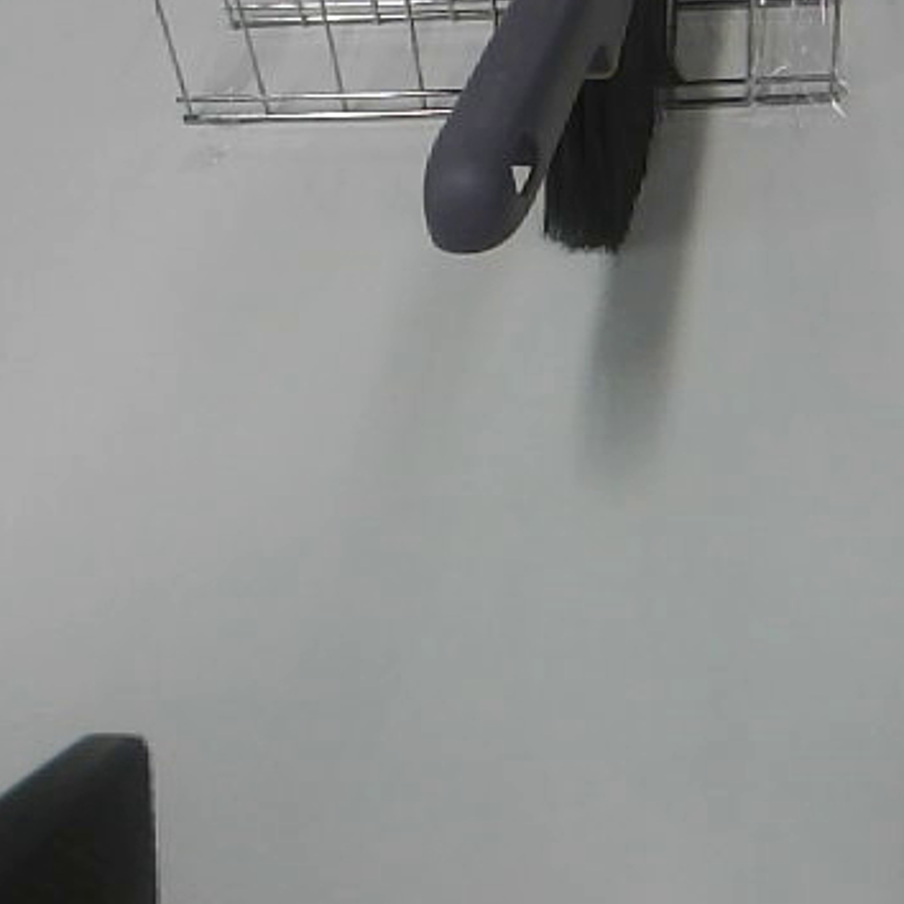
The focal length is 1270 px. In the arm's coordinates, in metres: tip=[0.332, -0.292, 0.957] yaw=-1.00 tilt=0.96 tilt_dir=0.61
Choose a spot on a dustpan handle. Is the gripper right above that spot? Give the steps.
Dustpan handle: pixel (557, 37)
Going straight down, the gripper lands: below the picture
Offset right in the picture ≈ 0.002 m
Offset up in the picture ≈ 0.268 m
Picture right, in the arm's axes = (cos(yaw), sin(yaw)) = (cos(-1.00), sin(-1.00)) = (0.540, -0.841)
Picture up, in the arm's axes = (-sin(yaw), cos(yaw)) = (0.841, 0.540)
Move = offset right · picture right + offset up · picture up = 0.002 · (0.540, -0.841) + 0.268 · (0.841, 0.540) = (0.226, 0.143) m
Goal = tip + move = (0.332, -0.292) + (0.226, 0.143) = (0.558, -0.149) m
Distance to move = √(0.226² + 0.143²) = 0.267 m
Lined up (within 0.02 m)? 0.267 ≥ 0.02, so no
